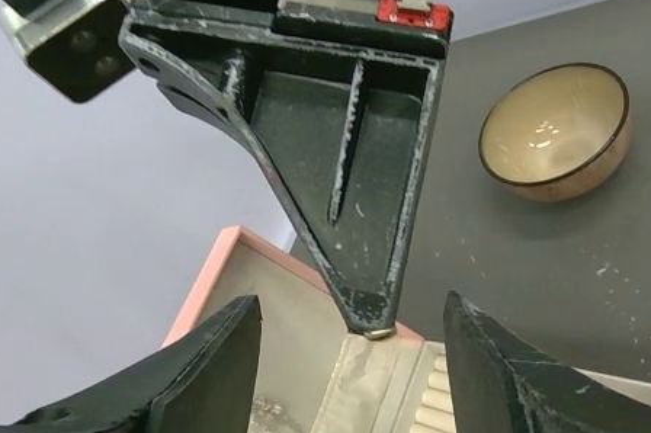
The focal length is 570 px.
width (the bowl): 12.3 cm
depth to the bowl: 52.3 cm
